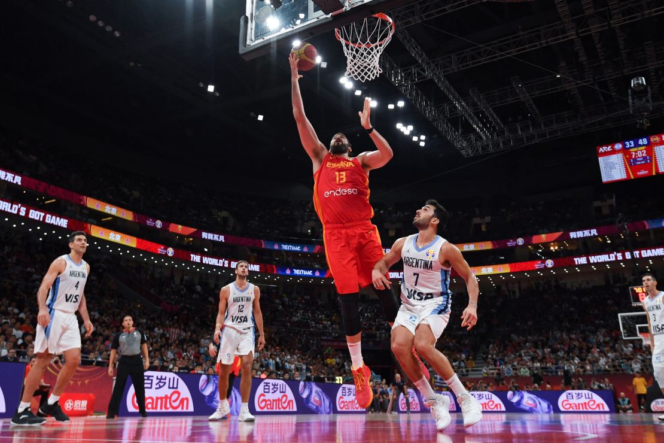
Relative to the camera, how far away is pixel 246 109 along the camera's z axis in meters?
26.2

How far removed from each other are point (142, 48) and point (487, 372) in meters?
20.9

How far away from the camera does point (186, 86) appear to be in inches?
924

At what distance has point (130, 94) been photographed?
25.0m

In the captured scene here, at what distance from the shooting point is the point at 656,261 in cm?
3150

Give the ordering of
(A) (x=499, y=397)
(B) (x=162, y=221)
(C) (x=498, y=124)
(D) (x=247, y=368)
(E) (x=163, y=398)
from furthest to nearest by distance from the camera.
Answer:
1. (B) (x=162, y=221)
2. (C) (x=498, y=124)
3. (A) (x=499, y=397)
4. (E) (x=163, y=398)
5. (D) (x=247, y=368)

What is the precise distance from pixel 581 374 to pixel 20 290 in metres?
23.1

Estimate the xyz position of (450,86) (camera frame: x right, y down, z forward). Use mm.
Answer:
(4552, -5171, 20047)

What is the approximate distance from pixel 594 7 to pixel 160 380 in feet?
53.2

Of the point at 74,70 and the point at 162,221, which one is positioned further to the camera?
the point at 162,221

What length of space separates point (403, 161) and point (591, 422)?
27.7 meters

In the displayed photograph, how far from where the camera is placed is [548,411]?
18.4m

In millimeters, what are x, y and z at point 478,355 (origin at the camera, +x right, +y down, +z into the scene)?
(8341, 7628, 29703)

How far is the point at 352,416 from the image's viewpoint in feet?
33.4

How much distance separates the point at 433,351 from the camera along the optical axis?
444cm

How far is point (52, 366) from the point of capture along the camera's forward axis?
398 inches

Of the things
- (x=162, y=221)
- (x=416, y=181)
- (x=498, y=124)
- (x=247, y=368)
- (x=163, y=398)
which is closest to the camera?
(x=247, y=368)

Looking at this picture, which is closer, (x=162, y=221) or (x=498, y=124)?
(x=498, y=124)

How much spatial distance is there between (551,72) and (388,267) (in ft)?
57.2

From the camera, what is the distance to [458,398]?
4.48 meters

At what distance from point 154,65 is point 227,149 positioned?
10.2m

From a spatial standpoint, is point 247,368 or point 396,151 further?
point 396,151

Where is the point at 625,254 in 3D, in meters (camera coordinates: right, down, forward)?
(16.66, 1.88, 29.69)
